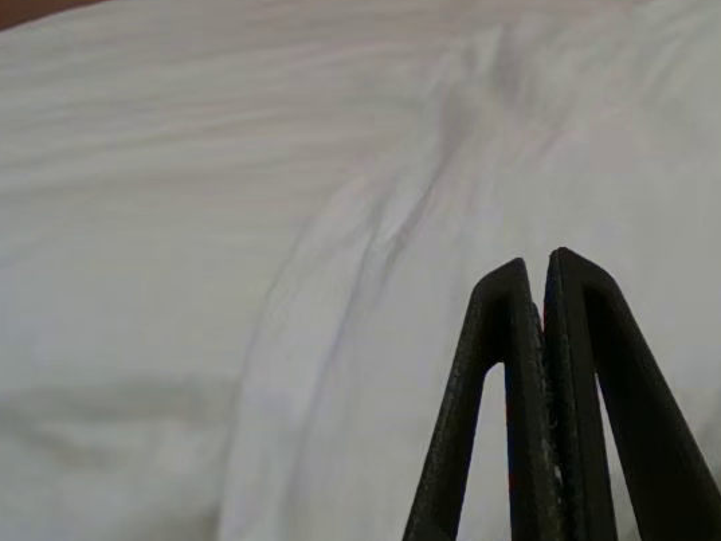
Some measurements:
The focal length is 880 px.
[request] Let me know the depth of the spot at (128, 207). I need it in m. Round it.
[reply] The spot at (128, 207) appears at a camera distance of 0.64 m.
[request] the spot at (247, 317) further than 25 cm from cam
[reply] Yes.
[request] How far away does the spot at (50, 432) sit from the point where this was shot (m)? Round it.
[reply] Relative to the camera, the spot at (50, 432) sits at a depth of 0.51 m.
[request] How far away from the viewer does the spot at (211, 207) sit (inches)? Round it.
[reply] The spot at (211, 207) is at a depth of 25 in.
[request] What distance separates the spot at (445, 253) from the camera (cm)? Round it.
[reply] From the lens, the spot at (445, 253) is about 56 cm away.
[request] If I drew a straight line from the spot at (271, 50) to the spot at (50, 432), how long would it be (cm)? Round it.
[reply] Measured in 3D, the distance from the spot at (271, 50) to the spot at (50, 432) is 67 cm.
